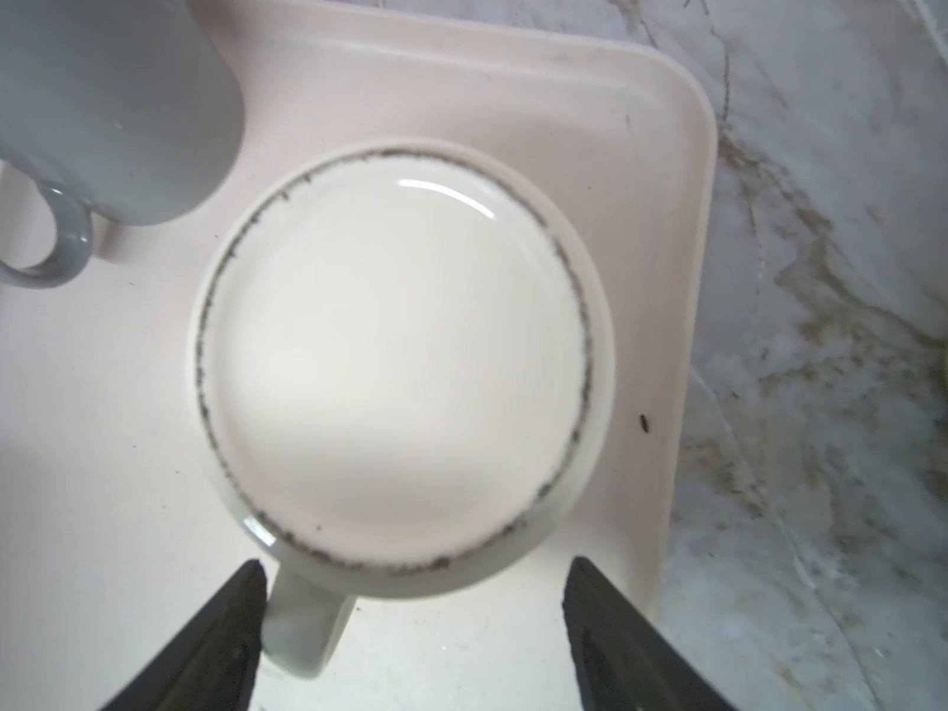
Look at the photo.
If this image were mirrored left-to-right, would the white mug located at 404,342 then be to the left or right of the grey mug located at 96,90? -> Left
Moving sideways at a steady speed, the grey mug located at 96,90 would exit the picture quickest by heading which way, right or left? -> Left
